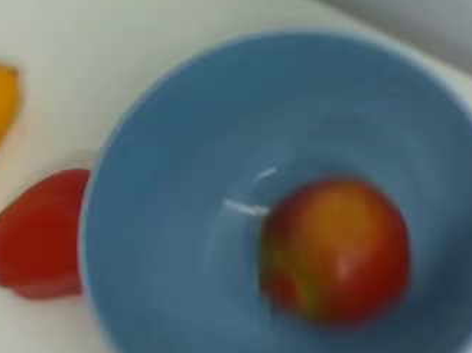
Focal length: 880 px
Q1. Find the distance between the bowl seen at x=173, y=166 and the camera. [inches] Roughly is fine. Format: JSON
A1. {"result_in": 19}

